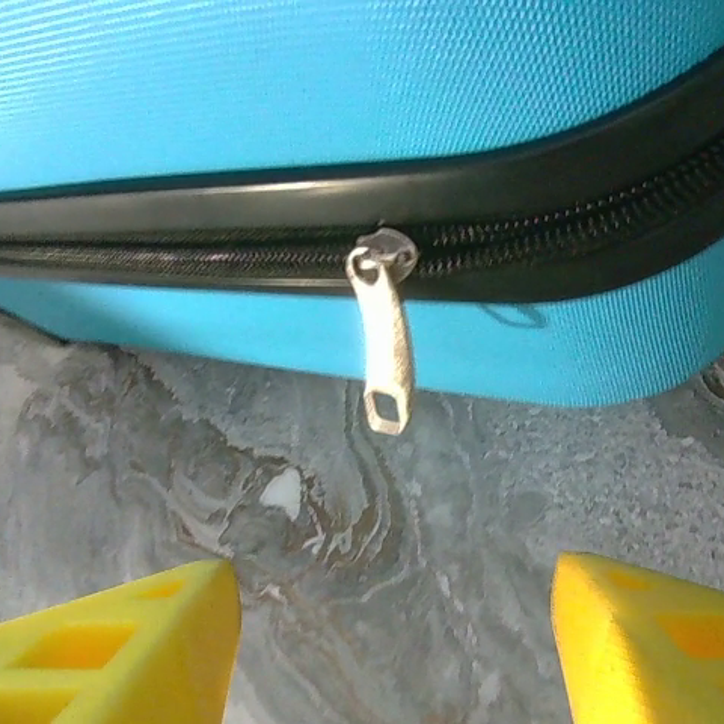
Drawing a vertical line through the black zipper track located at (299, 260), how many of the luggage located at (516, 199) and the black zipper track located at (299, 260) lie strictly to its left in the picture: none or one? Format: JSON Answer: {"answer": "none"}
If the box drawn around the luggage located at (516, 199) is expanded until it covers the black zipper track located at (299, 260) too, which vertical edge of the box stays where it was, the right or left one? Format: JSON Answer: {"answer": "right"}
